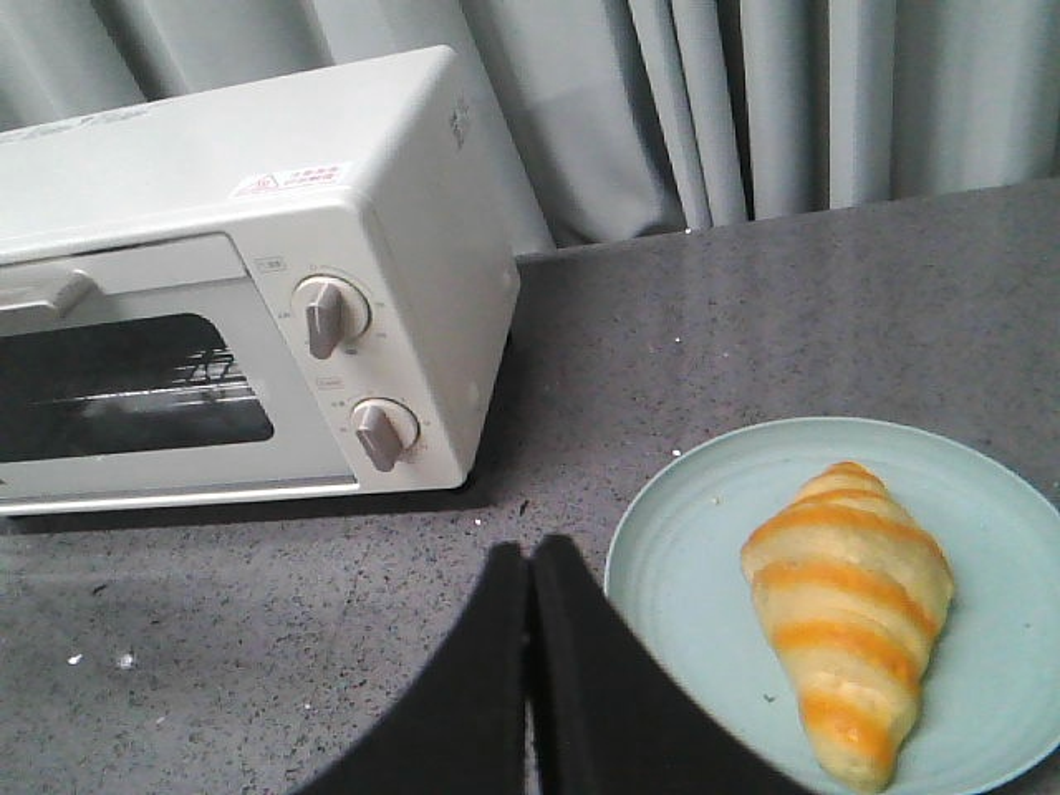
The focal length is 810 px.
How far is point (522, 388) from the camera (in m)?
0.55
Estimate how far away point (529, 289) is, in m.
0.65
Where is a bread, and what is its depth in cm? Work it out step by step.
Location: (850, 611)
Opposite edges: (808, 482), (912, 733)
Span in pixels = sqrt((912 - 808)**2 + (733 - 482)**2) = 272 px
True span ~ 11.4 cm
Depth = focal length * true span / span in pixels = 810 * 11.4 / 272 = 33.9 cm
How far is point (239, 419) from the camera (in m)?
0.45
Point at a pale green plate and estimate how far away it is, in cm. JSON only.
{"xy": [696, 563], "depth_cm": 40.0}
